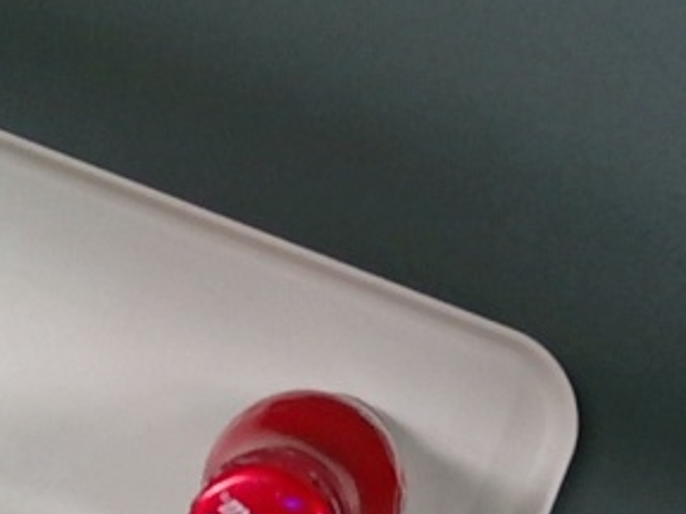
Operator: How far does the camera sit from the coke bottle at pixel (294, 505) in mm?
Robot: ~200 mm
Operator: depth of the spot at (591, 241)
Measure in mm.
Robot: ~348 mm
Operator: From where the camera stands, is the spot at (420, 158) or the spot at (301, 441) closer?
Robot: The spot at (301, 441)
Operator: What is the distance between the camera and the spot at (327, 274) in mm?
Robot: ~348 mm
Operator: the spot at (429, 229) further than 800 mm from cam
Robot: No
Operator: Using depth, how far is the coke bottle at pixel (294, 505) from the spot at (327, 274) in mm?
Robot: ~156 mm
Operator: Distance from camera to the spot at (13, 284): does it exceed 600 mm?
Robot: No
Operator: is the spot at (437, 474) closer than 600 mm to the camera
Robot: Yes
